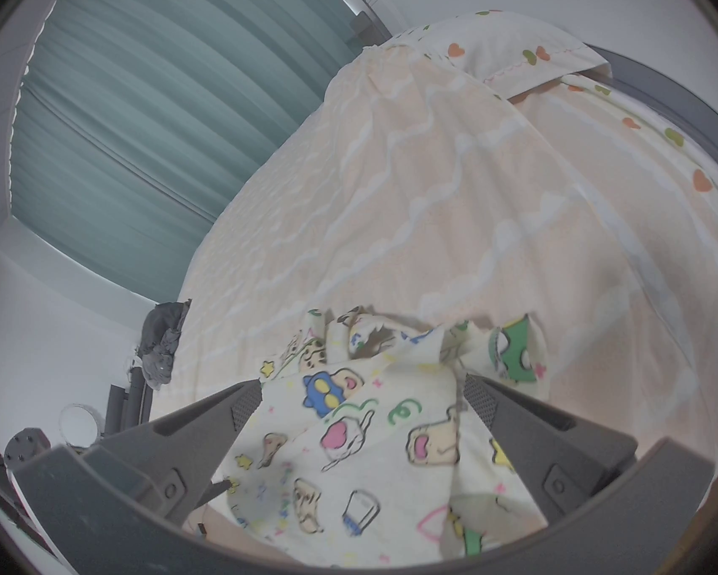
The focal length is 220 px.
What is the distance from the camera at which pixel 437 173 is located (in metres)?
0.171

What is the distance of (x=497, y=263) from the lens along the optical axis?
0.425 feet

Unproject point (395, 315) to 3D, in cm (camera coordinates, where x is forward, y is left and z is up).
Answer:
(18.3, -3.1, -2.4)

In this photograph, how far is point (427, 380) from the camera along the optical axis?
121 mm

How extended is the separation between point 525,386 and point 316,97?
5.311ft

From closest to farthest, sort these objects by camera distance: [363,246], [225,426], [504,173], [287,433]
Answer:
[225,426]
[504,173]
[287,433]
[363,246]

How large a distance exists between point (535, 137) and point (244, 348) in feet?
1.477

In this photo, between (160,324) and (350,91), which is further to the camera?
(160,324)

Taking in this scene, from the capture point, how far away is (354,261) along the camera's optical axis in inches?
9.25

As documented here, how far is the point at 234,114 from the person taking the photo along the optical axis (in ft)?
3.327

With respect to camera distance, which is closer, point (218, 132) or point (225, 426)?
point (225, 426)

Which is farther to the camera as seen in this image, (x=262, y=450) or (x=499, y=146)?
(x=262, y=450)

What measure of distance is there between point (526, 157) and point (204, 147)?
175.8 centimetres

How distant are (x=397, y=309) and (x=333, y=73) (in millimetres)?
1602

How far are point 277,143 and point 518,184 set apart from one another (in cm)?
159.1

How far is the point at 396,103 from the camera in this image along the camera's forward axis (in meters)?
0.199

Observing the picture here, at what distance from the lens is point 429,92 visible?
0.168m

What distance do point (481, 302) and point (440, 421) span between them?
80 mm

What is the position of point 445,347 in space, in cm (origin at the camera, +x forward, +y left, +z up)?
(12.7, -5.3, -3.7)

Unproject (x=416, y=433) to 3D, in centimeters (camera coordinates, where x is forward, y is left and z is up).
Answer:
(11.1, -3.3, -8.4)

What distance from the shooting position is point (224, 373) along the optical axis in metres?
0.354

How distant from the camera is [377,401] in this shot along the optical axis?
0.135 m

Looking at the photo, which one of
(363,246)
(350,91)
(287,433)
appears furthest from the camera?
(350,91)
